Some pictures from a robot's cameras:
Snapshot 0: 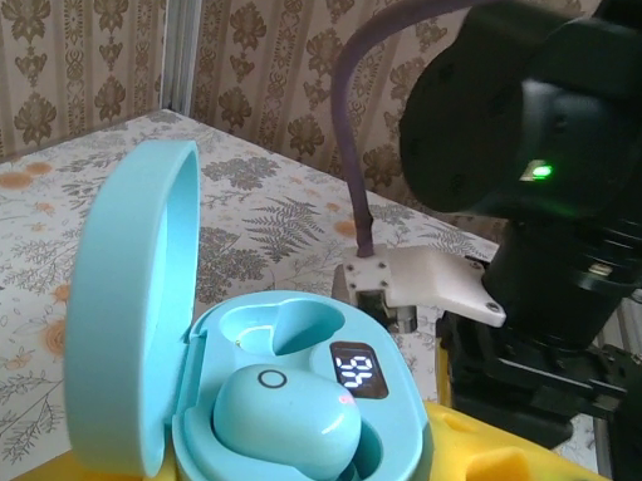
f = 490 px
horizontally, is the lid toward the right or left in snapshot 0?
left
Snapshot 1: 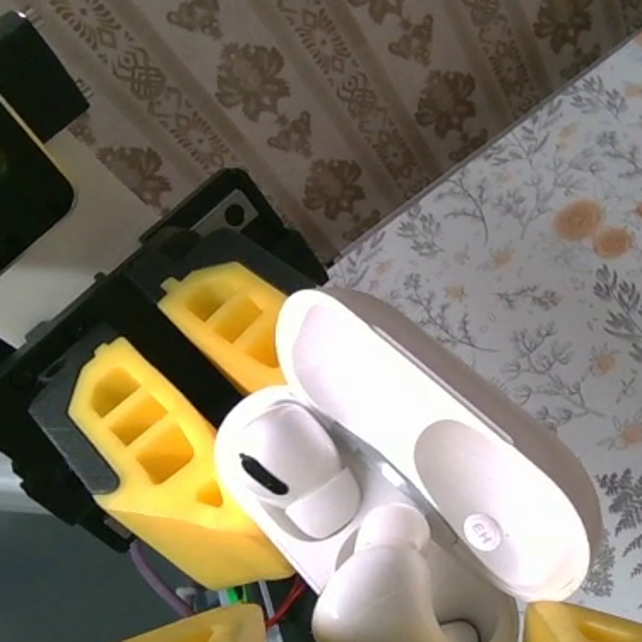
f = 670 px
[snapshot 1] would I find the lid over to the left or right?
right
